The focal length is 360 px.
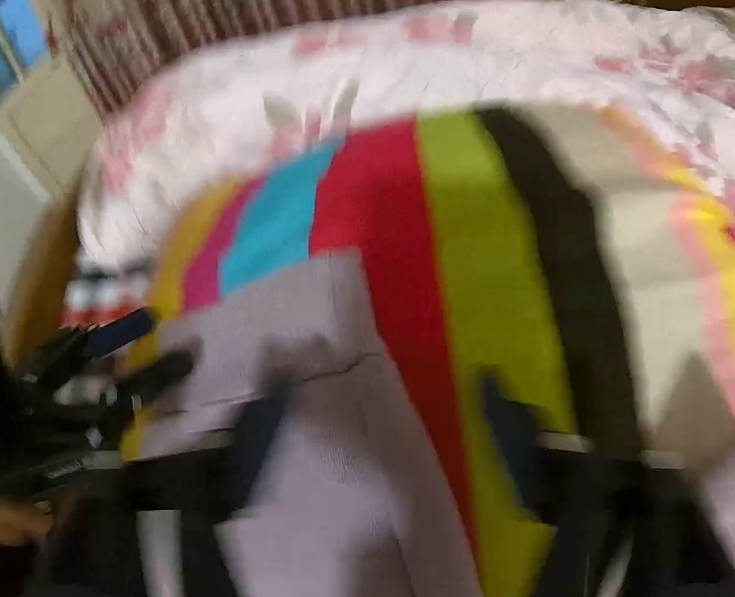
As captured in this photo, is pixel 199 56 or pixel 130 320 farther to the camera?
pixel 199 56

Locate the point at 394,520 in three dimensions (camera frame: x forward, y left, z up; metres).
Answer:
(0.103, -0.008, -0.075)

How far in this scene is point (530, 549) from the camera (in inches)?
3.71

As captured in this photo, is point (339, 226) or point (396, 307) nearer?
point (396, 307)

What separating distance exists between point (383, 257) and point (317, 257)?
1.31 inches

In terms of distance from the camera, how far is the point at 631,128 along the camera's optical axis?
191 millimetres

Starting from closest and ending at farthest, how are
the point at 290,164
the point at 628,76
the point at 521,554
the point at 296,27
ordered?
the point at 521,554 → the point at 290,164 → the point at 628,76 → the point at 296,27

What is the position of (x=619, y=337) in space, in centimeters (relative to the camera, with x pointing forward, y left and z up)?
(12.4, -10.7, -1.8)

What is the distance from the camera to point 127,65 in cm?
108.0

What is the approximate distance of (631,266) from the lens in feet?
0.440

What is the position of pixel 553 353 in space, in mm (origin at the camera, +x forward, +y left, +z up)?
(126, -74, -22)

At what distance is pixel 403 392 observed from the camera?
0.132m

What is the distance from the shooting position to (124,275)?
1.498ft

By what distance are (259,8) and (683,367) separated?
1694 mm

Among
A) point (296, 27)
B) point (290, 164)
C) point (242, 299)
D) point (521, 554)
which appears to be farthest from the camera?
point (296, 27)

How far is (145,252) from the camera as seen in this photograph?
0.453 metres

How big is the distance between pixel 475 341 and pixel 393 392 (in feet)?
0.124

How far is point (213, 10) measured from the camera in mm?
1025

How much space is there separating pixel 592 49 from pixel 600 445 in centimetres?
82.1

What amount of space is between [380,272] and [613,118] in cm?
22.7

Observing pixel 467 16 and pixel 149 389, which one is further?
pixel 467 16

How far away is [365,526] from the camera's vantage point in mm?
103

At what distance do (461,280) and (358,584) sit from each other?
12.6cm
